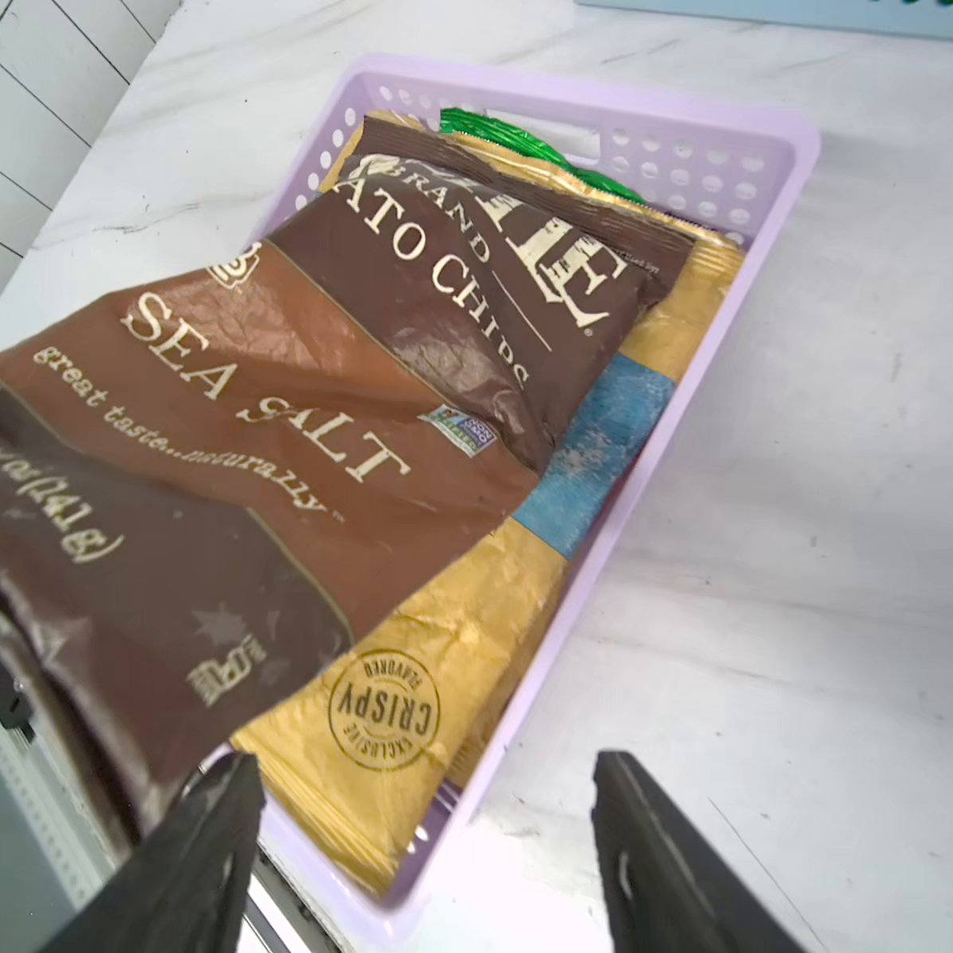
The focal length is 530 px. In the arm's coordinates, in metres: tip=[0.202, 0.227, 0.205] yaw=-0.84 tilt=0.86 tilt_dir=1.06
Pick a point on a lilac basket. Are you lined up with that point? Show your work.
Lilac basket: pixel (718, 163)
Spot straight below the gripper: (564, 713)
Error right in the image: about 0.094 m
Error up in the image: about 0.219 m
Image right, in the arm's axes = (cos(yaw), sin(yaw)) = (cos(-0.84), sin(-0.84)) = (0.667, -0.745)
Image up, in the arm's axes = (-sin(yaw), cos(yaw)) = (0.745, 0.667)
Move = error right * image right + error up * image up = 0.094 * (0.667, -0.745) + 0.219 * (0.745, 0.667) = (0.226, 0.076) m
Target = tip + move = (0.202, 0.227) + (0.226, 0.076) = (0.428, 0.303) m
Distance to move = sqrt(0.226^2 + 0.076^2) = 0.238 m
Lined up (within 0.02 m)? 0.238 >= 0.02, so no
